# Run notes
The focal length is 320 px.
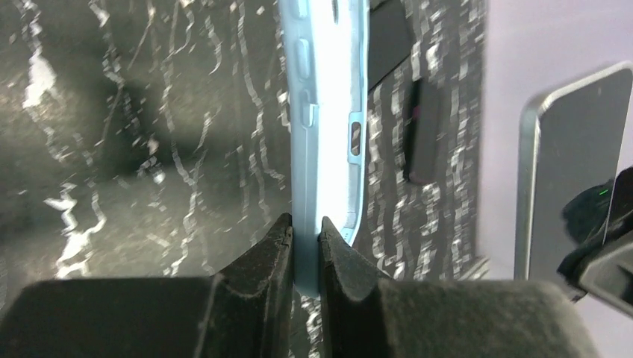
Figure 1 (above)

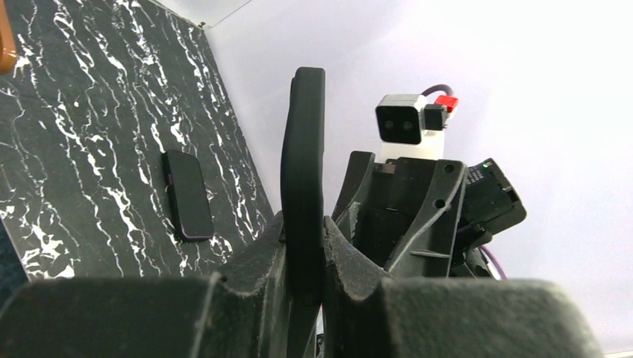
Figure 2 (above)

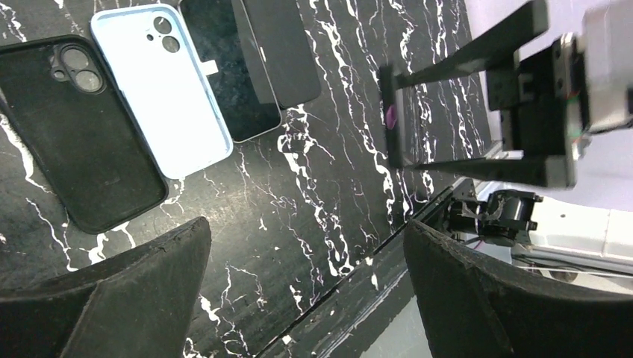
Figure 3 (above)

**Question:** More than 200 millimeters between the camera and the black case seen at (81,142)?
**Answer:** Yes.

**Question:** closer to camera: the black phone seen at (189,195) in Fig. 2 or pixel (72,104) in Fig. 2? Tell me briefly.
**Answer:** Pixel (72,104) in Fig. 2 is in front.

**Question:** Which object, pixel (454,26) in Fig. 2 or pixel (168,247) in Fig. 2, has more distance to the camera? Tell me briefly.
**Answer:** Pixel (454,26) in Fig. 2 is further.

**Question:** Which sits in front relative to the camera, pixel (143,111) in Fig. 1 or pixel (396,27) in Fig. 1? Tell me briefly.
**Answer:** Pixel (143,111) in Fig. 1 is closest.

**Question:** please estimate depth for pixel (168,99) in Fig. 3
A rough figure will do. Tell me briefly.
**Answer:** Estimated at 298 millimeters.

